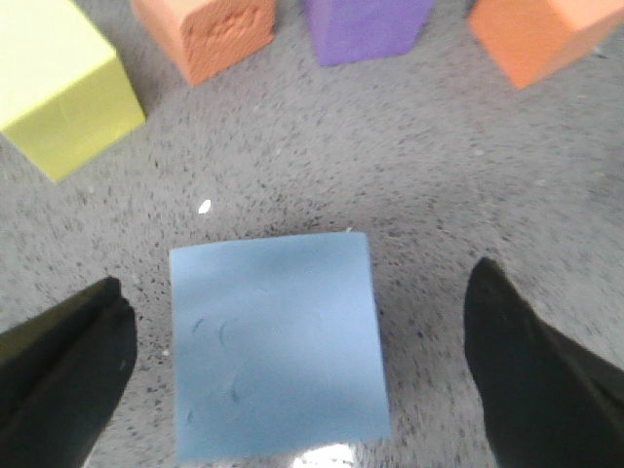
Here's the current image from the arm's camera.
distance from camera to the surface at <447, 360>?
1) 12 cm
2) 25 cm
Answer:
2)
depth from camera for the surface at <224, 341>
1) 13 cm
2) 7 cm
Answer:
1)
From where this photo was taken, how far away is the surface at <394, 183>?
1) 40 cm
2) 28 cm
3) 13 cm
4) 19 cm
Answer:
2)
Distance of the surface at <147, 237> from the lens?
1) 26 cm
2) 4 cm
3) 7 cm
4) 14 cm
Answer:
1)
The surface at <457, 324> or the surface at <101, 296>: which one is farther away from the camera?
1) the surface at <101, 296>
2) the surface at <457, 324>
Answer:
2)
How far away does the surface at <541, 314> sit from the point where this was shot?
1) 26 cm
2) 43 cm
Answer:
1)
